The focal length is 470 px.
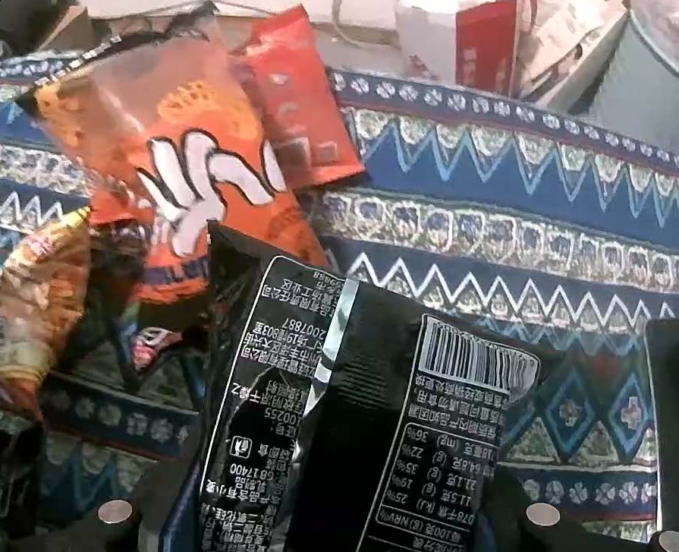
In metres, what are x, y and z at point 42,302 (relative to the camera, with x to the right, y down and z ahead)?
(-0.125, 0.009, 0.168)

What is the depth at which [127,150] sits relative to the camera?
159mm

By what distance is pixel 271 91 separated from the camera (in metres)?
0.221

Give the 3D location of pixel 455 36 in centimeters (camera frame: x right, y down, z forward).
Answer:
(15.3, -31.6, 54.8)

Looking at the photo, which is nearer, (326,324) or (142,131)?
(326,324)

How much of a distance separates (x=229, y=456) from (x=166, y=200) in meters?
0.102

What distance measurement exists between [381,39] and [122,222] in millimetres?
760

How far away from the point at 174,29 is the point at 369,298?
159mm

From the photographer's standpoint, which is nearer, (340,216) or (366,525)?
(366,525)

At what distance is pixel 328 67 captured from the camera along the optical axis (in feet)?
0.857

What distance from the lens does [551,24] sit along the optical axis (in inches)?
24.97

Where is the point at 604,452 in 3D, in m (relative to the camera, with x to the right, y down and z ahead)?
(0.133, 0.086, 0.195)

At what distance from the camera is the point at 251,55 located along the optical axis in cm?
21.9

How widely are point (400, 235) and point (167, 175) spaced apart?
0.126 meters

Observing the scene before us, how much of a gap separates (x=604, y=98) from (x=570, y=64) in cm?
8.8

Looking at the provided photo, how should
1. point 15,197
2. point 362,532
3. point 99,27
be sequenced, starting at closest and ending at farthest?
point 362,532 → point 15,197 → point 99,27

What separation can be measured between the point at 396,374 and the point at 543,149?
0.206 metres

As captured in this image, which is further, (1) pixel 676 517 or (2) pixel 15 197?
(2) pixel 15 197

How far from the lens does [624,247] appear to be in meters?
0.239

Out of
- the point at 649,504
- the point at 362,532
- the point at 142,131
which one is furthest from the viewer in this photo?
the point at 649,504

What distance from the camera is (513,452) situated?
199 millimetres

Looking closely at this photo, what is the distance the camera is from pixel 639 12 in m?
0.490

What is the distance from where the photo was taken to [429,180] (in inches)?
9.77
